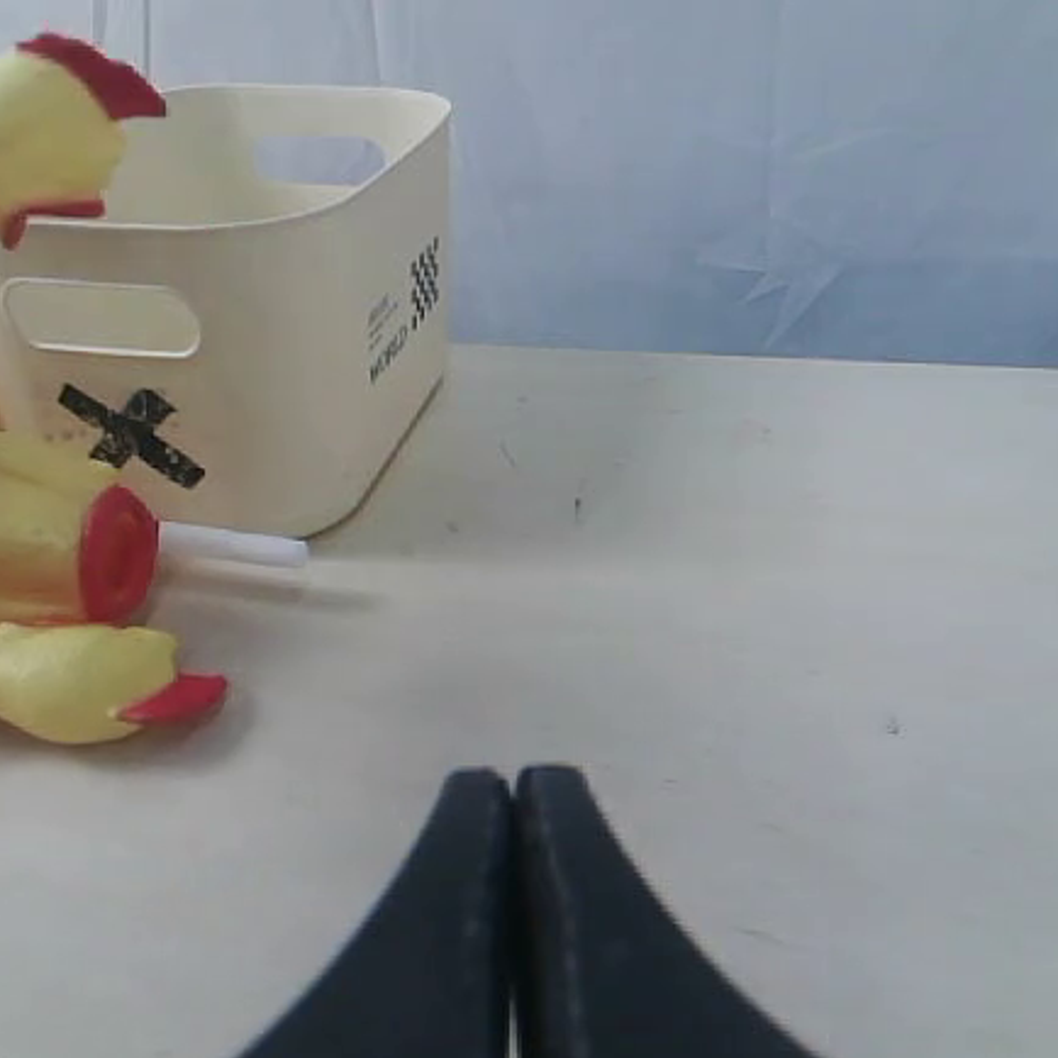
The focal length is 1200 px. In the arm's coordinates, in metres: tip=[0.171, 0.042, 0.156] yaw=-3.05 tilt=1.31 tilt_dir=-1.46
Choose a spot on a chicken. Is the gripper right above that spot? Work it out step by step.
Chicken: at (20, 140)
Going straight down, the gripper lands: below the image
Gap right in the image ≈ -0.147 m
Gap up in the image ≈ 0.288 m
Image right, in the arm's axes = (cos(yaw), sin(yaw)) = (cos(-3.05), sin(-3.05)) = (-0.996, -0.091)
Image up, in the arm's axes = (-sin(yaw), cos(yaw)) = (0.091, -0.996)
Move = gap right × image right + gap up × image up = -0.147 × (-0.996, -0.091) + 0.288 × (0.091, -0.996) = (0.173, -0.273) m
Target = tip + move = (0.171, 0.042) + (0.173, -0.273) = (0.344, -0.231) m
Distance to move = √(0.173² + (-0.273)²) = 0.323 m
Lined up (within 0.02 m)? 0.323 ≥ 0.02, so no
